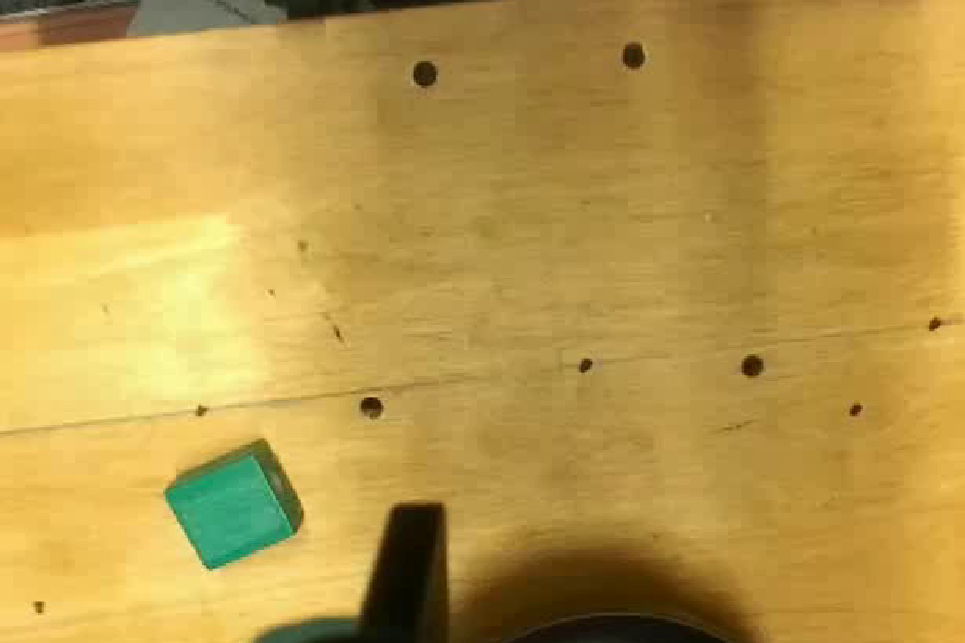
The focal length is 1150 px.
The green block at pixel (234,505) is roughly 0.047 meters across.
